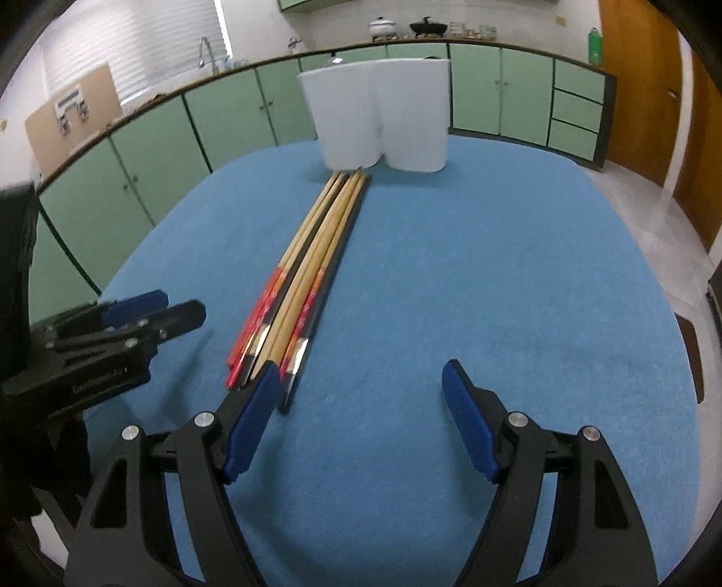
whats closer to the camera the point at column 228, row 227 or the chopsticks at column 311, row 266 The chopsticks at column 311, row 266 sits closer.
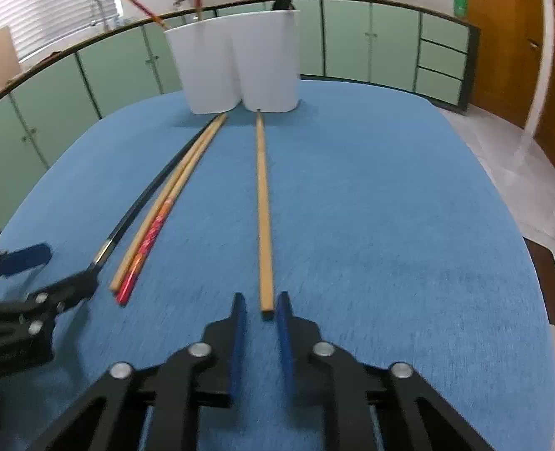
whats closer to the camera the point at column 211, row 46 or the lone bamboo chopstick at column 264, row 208 The lone bamboo chopstick at column 264, row 208 sits closer.
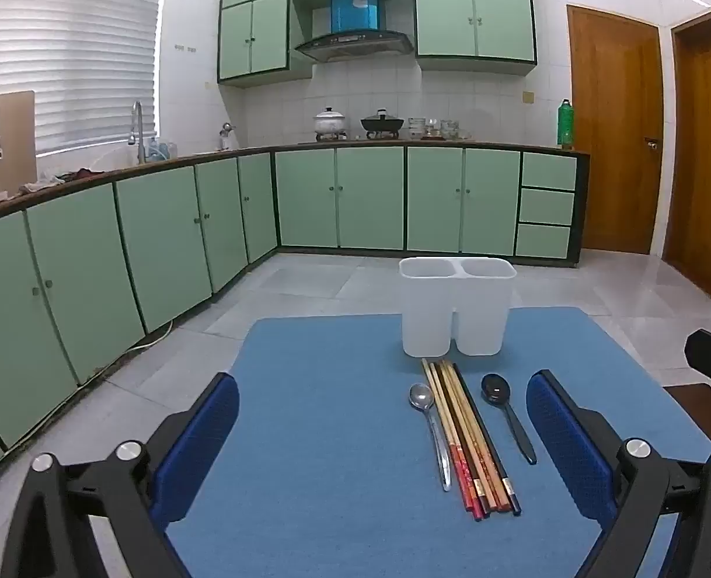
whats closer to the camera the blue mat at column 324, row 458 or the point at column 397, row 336 The blue mat at column 324, row 458 sits closer.
